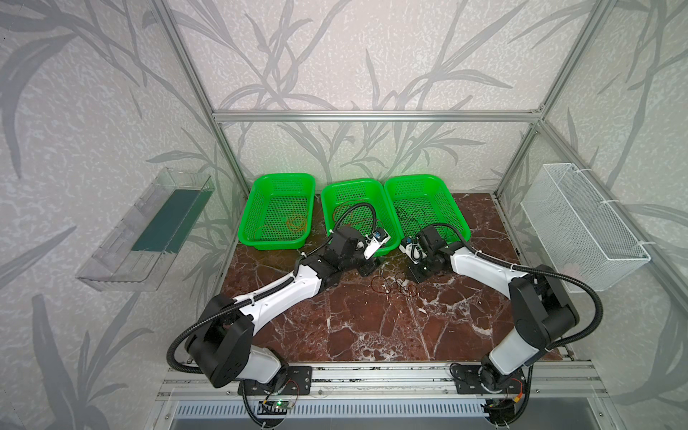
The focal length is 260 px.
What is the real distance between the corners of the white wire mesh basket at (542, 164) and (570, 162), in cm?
9.7
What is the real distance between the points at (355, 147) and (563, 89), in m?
0.743
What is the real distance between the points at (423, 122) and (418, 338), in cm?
77.2
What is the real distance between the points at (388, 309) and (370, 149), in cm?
63.7
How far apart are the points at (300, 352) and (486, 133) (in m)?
1.043
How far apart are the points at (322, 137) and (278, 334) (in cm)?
73.6
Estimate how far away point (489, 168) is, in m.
1.192
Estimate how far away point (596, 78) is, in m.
0.769
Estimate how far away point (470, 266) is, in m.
0.613
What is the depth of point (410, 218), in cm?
112.8
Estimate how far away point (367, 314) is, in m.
0.880
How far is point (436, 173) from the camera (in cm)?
120.9
